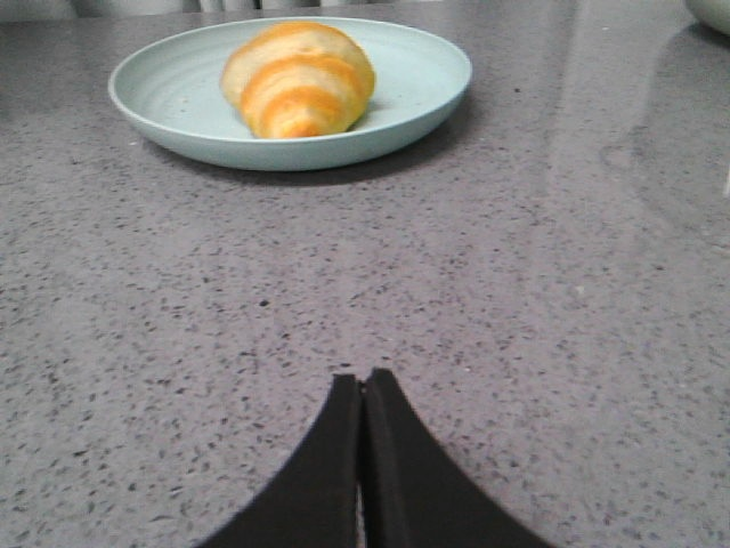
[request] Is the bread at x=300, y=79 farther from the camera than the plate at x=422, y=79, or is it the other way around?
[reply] the plate
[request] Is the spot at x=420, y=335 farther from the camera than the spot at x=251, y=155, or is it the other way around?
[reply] the spot at x=251, y=155
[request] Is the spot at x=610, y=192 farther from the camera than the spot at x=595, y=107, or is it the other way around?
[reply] the spot at x=595, y=107
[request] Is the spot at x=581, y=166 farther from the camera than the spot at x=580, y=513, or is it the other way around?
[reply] the spot at x=581, y=166
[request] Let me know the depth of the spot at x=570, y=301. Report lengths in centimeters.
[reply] about 20 centimetres
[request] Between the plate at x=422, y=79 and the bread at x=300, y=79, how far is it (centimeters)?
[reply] about 11 centimetres
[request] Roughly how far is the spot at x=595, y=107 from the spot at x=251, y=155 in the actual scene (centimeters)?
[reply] about 21 centimetres
